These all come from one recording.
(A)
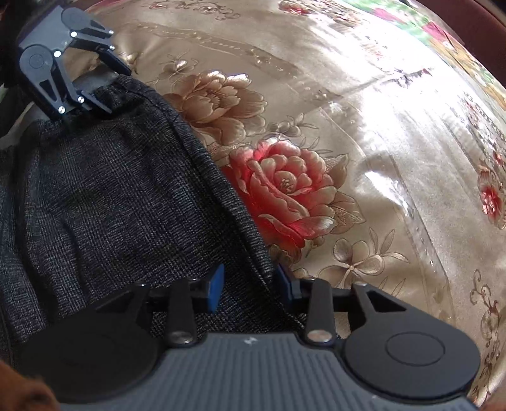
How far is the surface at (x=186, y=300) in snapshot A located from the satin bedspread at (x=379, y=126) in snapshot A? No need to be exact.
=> Approx. 8 inches
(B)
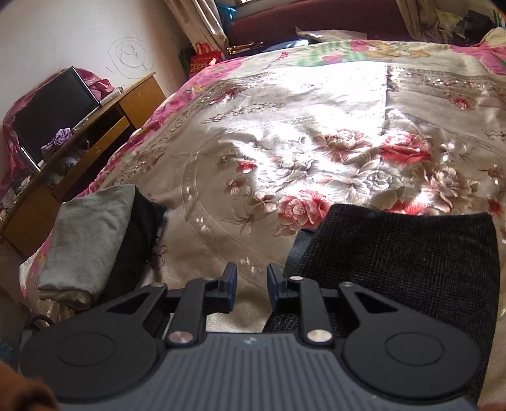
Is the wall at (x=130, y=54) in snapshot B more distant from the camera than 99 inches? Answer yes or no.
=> No
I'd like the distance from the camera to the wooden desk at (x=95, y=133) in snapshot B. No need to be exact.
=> Approx. 44 inches
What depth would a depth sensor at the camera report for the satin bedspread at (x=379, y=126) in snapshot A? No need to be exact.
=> Approx. 7 inches
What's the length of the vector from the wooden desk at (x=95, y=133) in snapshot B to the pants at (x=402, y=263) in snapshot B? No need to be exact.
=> Approx. 59 inches
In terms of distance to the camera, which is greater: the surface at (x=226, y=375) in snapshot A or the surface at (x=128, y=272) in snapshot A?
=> The surface at (x=128, y=272) in snapshot A
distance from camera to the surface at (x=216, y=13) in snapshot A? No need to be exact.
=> Approx. 10 inches
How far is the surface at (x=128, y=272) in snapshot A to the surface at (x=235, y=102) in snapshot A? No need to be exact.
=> Approx. 6 inches
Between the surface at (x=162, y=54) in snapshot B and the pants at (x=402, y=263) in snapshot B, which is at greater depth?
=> The surface at (x=162, y=54) in snapshot B
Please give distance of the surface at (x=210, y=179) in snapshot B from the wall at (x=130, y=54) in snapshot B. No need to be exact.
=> Approx. 80 inches
